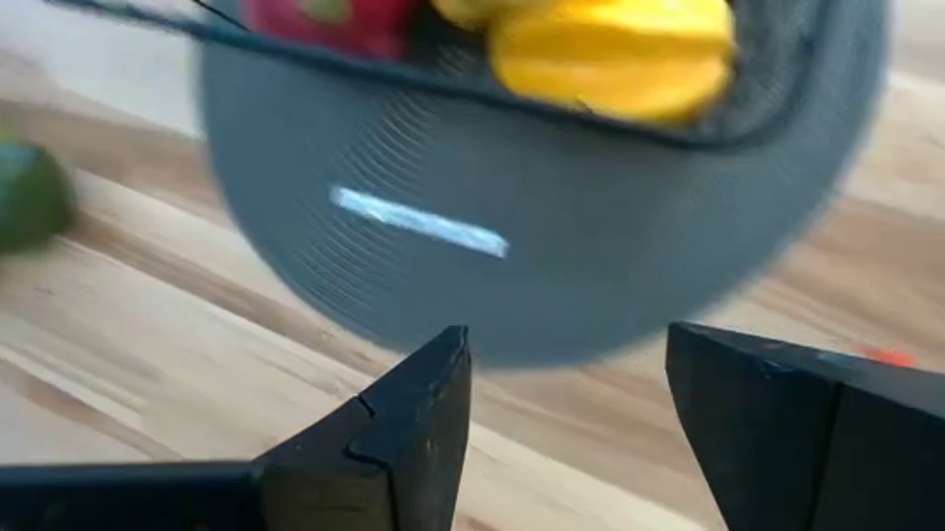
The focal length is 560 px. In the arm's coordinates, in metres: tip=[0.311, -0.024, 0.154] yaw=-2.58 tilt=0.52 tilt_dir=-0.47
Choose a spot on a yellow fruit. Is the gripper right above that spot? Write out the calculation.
Yellow fruit: at (618, 52)
Going straight down, the gripper lands at: (641, 318)
Error right in the picture: about -0.007 m
Error up in the picture: about 0.121 m
Picture right, in the arm's axes = (cos(yaw), sin(yaw)) = (cos(-2.58), sin(-2.58)) = (-0.846, -0.533)
Picture up, in the arm's axes = (-sin(yaw), cos(yaw)) = (0.533, -0.846)
Move = error right * picture right + error up * picture up = -0.007 * (-0.846, -0.533) + 0.121 * (0.533, -0.846) = (0.070, -0.099) m
Target = tip + move = (0.311, -0.024) + (0.070, -0.099) = (0.381, -0.123) m
Length of the move = sqrt(0.070^2 + (-0.099)^2) = 0.121 m
Lined up (within 0.02 m)? 0.121 >= 0.02, so no
